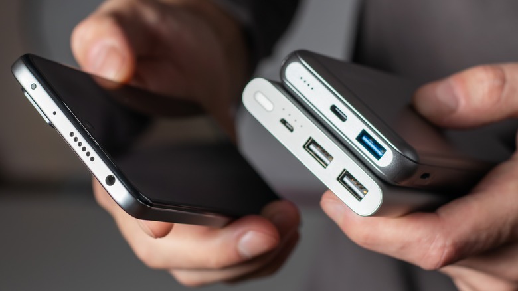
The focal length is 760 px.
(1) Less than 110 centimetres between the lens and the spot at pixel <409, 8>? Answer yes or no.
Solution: Yes.
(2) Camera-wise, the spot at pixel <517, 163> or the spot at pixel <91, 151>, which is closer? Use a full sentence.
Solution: In the comparison between the spot at pixel <517, 163> and the spot at pixel <91, 151>, the closer to the camera is the spot at pixel <91, 151>.
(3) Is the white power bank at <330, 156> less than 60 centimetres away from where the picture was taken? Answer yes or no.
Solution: Yes.
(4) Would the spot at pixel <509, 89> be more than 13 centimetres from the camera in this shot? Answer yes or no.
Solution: Yes.
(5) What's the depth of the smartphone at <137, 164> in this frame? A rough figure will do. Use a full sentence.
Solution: Along the camera's viewing axis, the smartphone at <137, 164> is 30 centimetres out.
